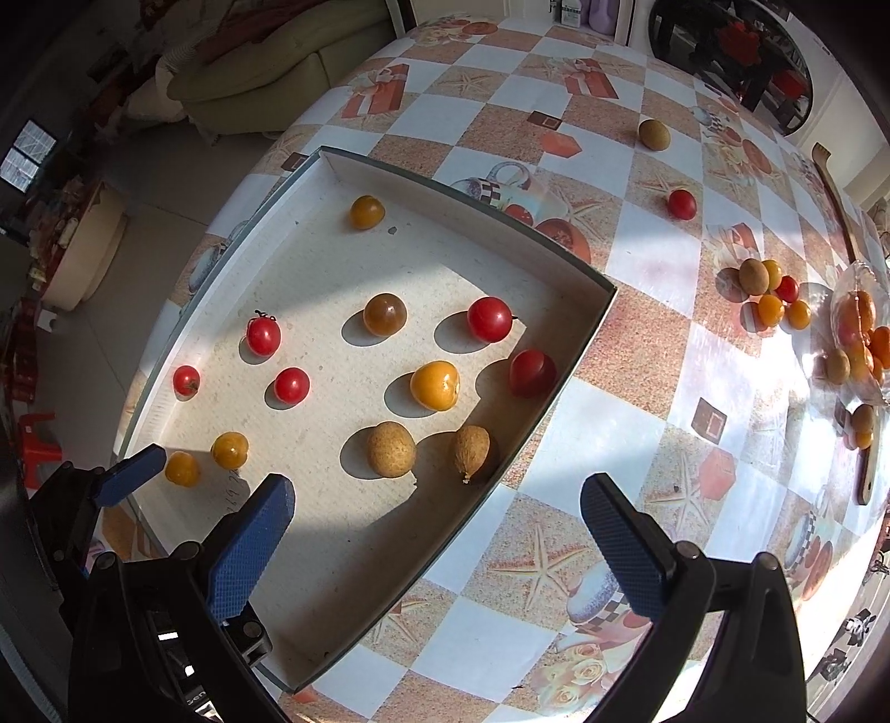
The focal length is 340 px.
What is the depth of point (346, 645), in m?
0.14
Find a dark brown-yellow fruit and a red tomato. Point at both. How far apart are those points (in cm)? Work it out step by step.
Dark brown-yellow fruit: pixel (390, 450), depth ~ 15.1 cm
Red tomato: pixel (489, 317), depth ~ 16.1 cm
Offset in the image plane ~ 7.7 cm
Depth offset = 16.1 - 15.1 = 1.0 cm
Total distance = sqrt(offset in the image plane**2 + depth offset**2) = sqrt(7.7**2 + 1.0**2) = 7.8 cm
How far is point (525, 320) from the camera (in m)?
0.18
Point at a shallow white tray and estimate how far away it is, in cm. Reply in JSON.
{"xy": [360, 538], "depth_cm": 17.0}
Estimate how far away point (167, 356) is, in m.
0.18
